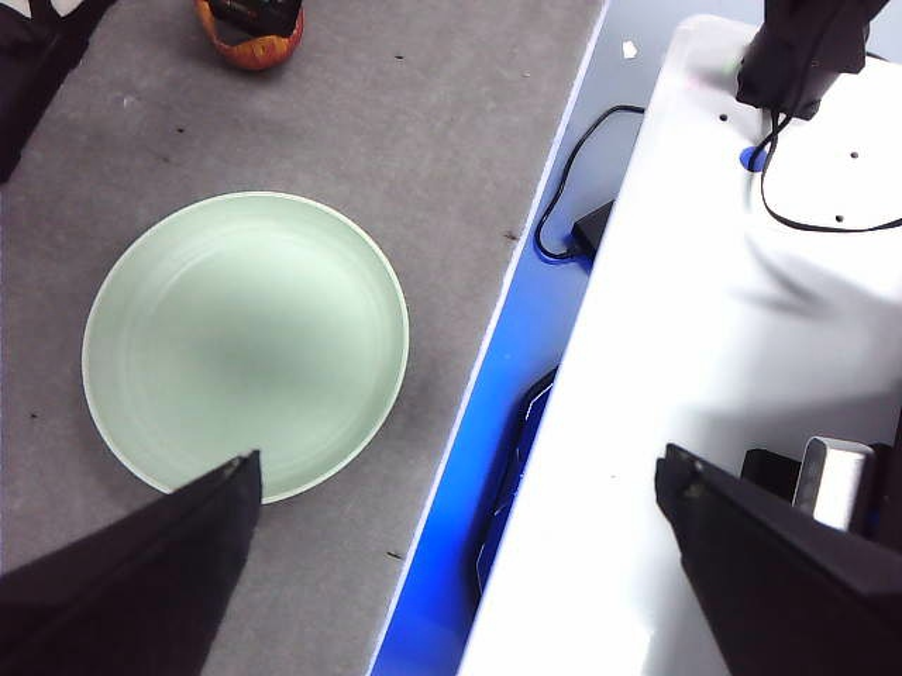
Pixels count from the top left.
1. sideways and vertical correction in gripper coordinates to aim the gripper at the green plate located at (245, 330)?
5.6 in to the left and 2.8 in down
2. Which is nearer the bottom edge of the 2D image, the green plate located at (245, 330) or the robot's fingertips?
the robot's fingertips
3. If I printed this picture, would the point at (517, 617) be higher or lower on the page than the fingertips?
lower
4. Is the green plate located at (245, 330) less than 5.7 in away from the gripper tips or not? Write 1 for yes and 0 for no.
0
